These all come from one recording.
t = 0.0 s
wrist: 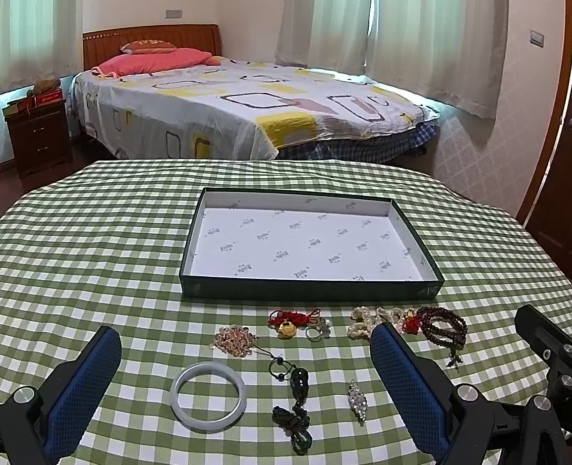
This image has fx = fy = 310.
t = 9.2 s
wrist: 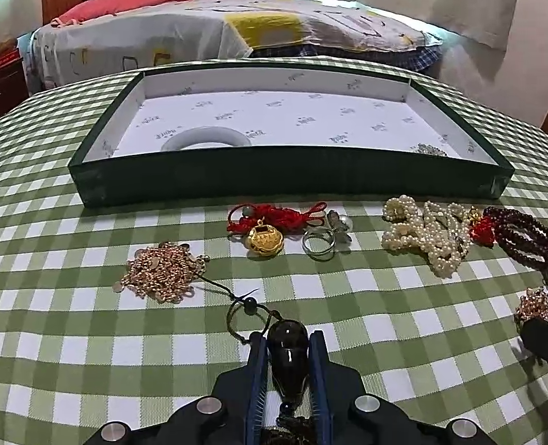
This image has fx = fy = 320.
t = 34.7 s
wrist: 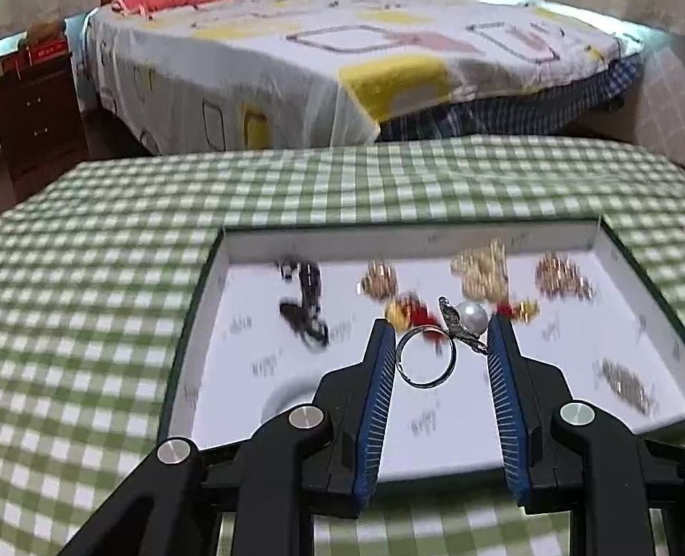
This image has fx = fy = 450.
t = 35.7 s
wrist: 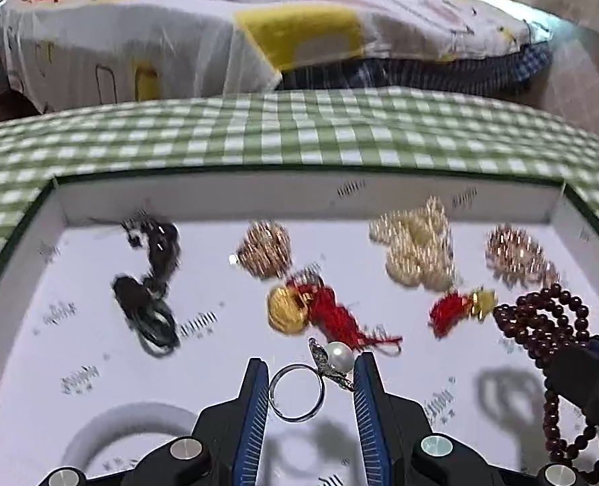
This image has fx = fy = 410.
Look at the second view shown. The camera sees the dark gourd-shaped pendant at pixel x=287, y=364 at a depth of 10.8 cm.
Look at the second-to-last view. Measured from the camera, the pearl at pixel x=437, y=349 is 29.2 cm away.
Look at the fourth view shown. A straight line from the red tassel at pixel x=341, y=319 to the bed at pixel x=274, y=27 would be 42.7 cm long.
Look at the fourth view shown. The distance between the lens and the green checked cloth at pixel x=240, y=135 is 32.0 cm.
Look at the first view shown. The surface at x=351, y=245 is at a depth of 45.7 cm.
